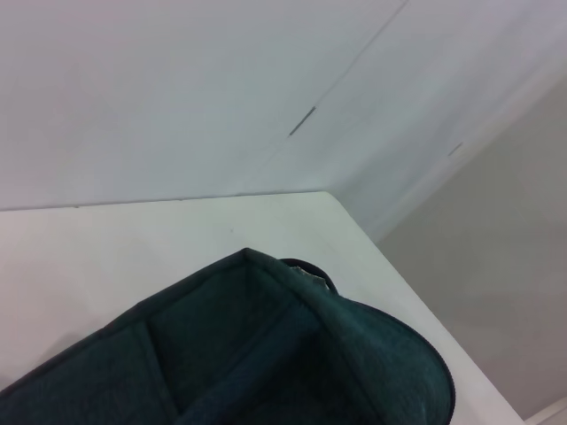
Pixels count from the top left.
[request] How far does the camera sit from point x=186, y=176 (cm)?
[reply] 53.8cm
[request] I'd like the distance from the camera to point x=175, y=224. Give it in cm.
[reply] 54.1cm
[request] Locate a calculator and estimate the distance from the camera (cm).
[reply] I don't see any calculator in this image.
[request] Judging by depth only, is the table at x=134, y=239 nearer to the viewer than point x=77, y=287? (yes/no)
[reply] no
